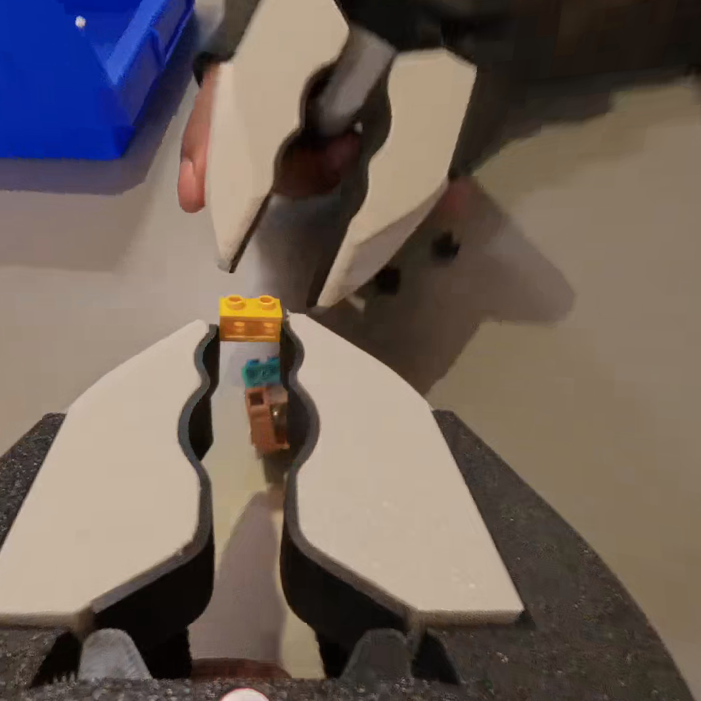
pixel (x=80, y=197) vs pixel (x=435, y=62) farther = pixel (x=80, y=197)
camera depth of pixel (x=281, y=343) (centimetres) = 12.6
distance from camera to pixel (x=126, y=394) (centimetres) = 9.3
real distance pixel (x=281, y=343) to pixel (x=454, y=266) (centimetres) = 15.7
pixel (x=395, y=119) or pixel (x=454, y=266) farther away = pixel (x=454, y=266)
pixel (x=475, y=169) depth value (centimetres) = 30.2
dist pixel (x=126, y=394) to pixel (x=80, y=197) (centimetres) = 24.7
